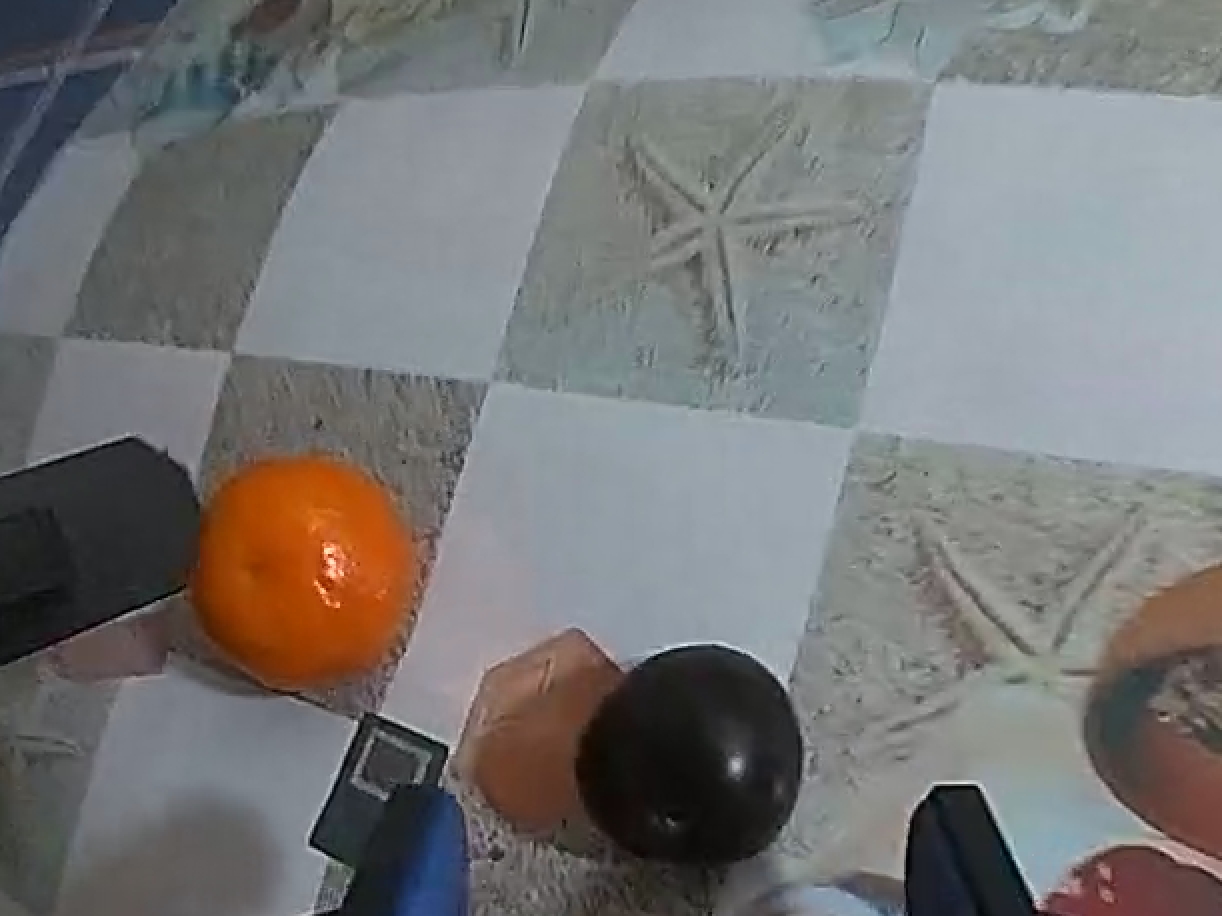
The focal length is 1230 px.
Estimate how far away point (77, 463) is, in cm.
12.5
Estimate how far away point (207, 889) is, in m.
0.19
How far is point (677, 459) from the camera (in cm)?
18.5
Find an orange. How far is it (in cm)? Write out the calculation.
Position in the image: (303, 575)
Opposite edges: (284, 692), (330, 456)
Size in pixels = sqrt((330 - 284)**2 + (692 - 456)**2) = 240 px
Real size ~ 3.7 cm
Distance = focal length * real size / size in pixels = 1230 * 3.7 / 240 = 19.0 cm
